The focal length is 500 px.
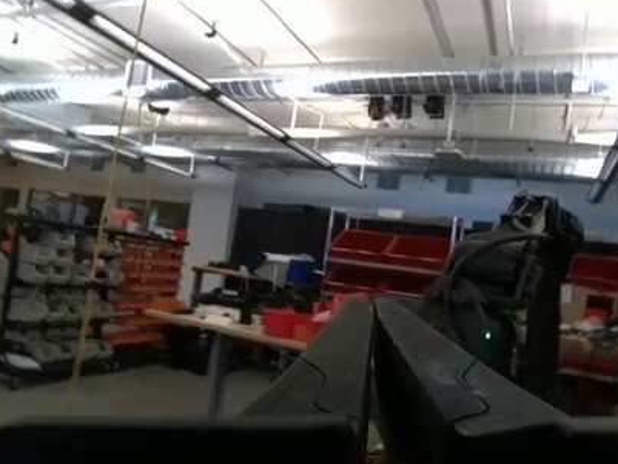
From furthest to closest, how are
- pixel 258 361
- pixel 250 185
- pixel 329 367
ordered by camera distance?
pixel 250 185 > pixel 258 361 > pixel 329 367

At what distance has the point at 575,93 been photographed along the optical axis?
3.330 m

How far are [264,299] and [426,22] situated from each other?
6.982ft

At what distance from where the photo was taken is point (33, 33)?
4314 millimetres

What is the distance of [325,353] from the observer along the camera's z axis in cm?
7.5

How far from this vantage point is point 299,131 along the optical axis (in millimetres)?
5069

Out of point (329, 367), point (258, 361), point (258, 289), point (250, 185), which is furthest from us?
point (250, 185)

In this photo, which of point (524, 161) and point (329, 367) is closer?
point (329, 367)

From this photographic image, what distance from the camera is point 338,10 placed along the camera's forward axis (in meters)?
3.368

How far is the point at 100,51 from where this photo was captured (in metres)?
4.488

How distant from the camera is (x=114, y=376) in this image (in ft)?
13.103

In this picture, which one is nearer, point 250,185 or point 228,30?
point 228,30

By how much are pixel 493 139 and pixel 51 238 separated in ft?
12.461

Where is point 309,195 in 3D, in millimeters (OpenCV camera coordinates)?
(7, -389, 5312)

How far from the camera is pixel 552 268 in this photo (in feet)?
2.137

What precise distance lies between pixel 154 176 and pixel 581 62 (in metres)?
4.181

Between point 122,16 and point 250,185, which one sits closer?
point 122,16

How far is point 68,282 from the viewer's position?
381.8 centimetres

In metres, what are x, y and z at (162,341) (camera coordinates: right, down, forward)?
(-1.293, 0.973, 4.477)

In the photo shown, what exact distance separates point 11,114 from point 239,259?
2.930 m

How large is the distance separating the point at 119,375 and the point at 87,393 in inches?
20.07

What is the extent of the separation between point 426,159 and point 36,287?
3538 millimetres

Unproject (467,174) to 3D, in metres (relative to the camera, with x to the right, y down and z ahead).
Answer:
(1.594, -0.570, 4.930)
